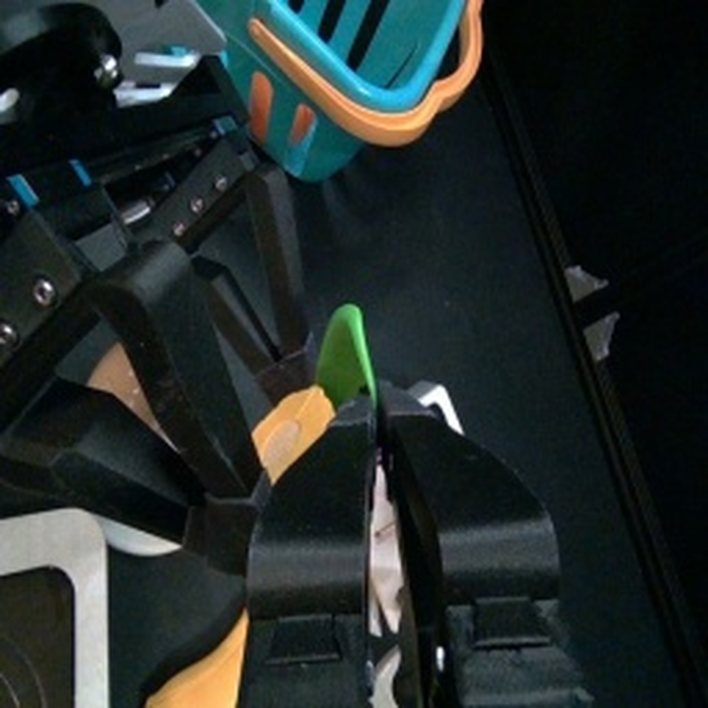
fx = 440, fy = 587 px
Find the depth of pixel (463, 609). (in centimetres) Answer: about 7.1 cm
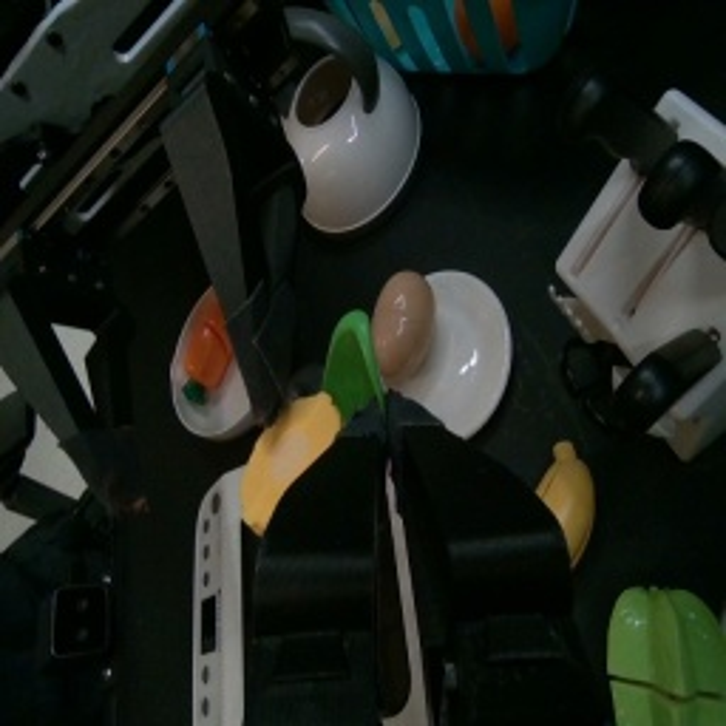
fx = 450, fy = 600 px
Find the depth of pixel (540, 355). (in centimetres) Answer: about 29.2 cm
